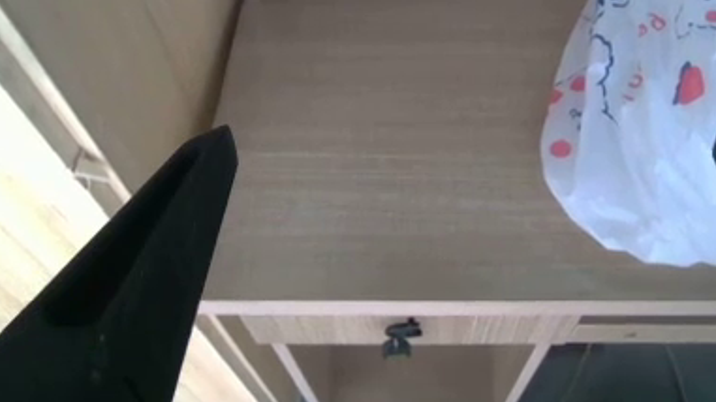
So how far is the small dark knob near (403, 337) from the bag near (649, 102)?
10.2 in
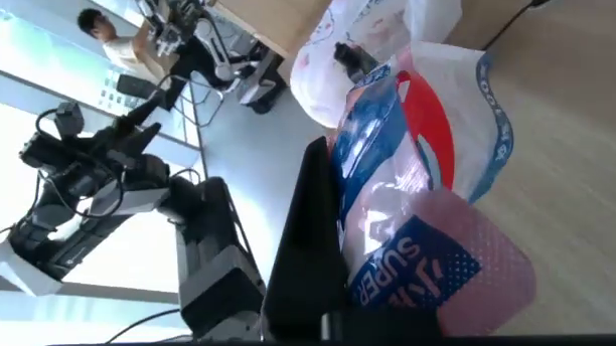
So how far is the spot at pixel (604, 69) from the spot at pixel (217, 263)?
23.4 in
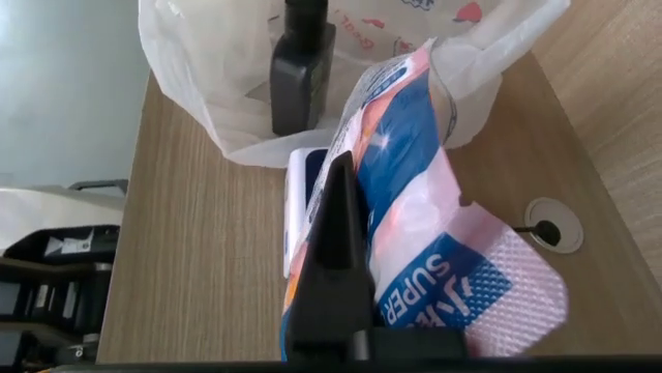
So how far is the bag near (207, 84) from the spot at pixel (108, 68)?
51.7 in
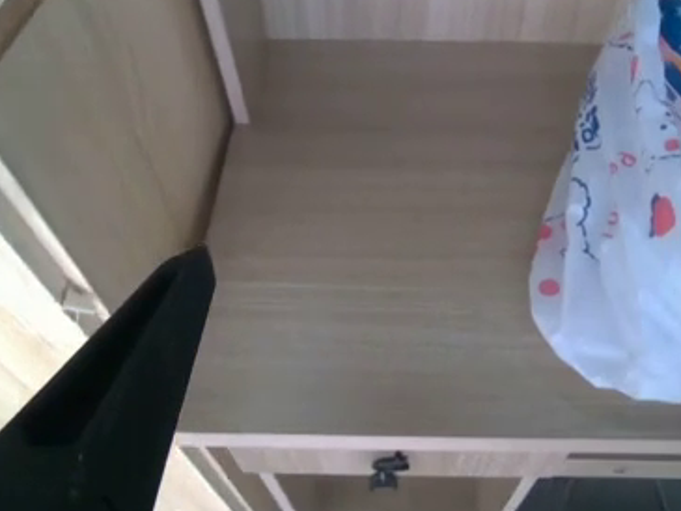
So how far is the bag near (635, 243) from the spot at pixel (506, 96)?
11.5 in
